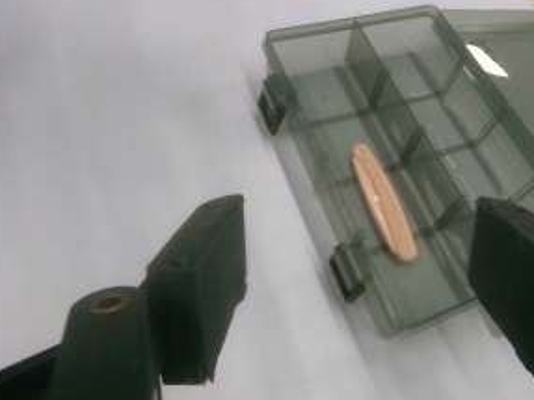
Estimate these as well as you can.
Prompt: What's the slim peach-coloured plastic strip seen at (386, 209)'s width (inches)?
Response: About 0.7 inches across.

